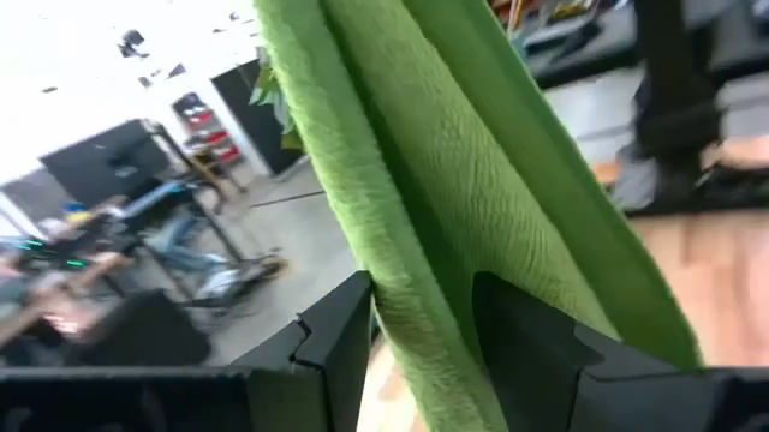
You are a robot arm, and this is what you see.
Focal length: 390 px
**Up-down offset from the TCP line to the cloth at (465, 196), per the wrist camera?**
1.0 inches up

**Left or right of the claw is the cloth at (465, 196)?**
Right

